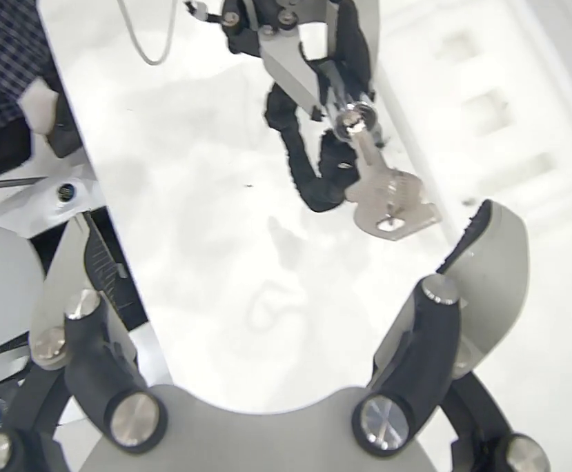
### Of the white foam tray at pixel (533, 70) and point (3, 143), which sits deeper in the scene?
point (3, 143)

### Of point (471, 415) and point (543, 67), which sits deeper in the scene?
point (543, 67)

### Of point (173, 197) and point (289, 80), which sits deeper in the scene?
point (173, 197)

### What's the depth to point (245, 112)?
45.5 cm

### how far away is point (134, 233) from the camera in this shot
47.8 cm

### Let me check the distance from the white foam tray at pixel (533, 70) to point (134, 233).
58.2 cm

